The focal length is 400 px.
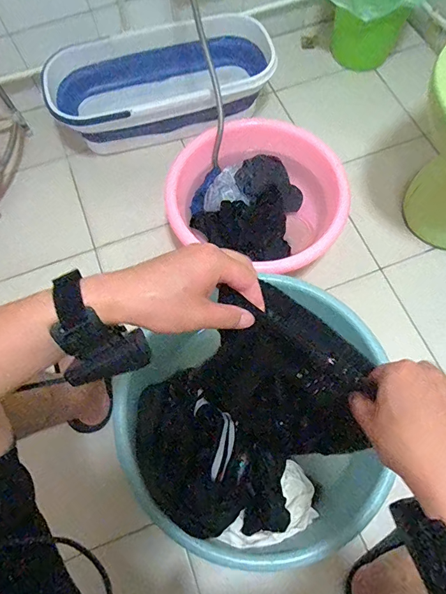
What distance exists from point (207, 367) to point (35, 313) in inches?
16.78

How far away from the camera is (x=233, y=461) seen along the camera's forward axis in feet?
2.04

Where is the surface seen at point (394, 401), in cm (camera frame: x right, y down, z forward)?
(13.2, 8.1, 30.6)

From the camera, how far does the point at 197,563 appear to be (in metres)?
0.70

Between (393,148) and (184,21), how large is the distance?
61.7 cm

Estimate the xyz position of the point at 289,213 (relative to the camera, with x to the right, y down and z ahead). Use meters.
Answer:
(0.150, -0.189, 0.901)

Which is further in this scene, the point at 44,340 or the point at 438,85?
the point at 438,85

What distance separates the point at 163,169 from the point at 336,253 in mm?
491

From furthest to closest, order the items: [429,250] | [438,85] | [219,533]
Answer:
[429,250] → [438,85] → [219,533]

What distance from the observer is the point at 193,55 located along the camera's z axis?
1033mm

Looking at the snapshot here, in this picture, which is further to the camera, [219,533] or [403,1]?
[403,1]

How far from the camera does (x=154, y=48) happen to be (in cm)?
100.4

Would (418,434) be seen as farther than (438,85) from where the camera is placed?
No

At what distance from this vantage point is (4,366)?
293 millimetres

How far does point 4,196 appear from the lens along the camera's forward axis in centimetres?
100.2

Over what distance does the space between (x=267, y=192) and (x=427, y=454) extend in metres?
0.74

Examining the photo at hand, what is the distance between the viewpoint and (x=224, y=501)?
59.1 centimetres

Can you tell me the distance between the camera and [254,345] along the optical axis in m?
0.69

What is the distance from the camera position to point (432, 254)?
93.0 cm

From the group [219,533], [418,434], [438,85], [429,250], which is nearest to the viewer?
[418,434]

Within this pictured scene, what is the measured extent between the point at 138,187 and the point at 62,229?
9.07 inches

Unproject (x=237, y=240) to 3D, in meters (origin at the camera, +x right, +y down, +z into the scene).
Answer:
(0.032, -0.122, 0.860)

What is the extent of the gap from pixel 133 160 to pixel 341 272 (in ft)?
1.95
